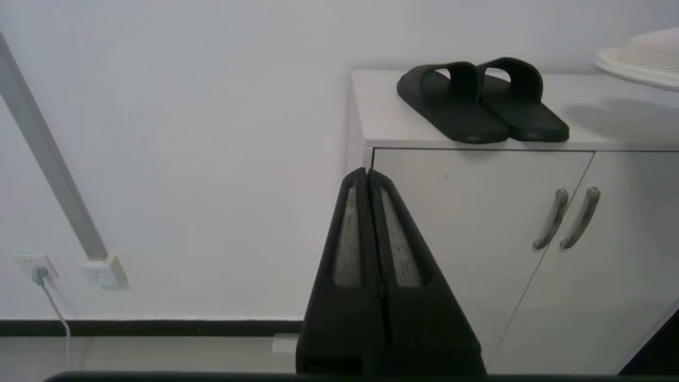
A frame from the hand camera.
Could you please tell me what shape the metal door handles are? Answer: The handles are slim, curved bars, like shallow arcs.
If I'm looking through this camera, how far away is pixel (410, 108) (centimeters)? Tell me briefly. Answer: 39.9 cm, roughly.
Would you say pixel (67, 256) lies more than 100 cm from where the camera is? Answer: no
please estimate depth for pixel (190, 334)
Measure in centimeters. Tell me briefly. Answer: The depth is 90.7 cm.
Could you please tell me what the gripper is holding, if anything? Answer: The gripper doesn't appear to be holding anything.
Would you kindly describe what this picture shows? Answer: A dark gripper is seen in front of a white cabinet with a pair of dark slippers and part of a white object on top, beside a pale wall with a plugged-in socket.
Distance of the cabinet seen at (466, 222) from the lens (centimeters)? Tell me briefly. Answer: About 39.6 cm from the camera.
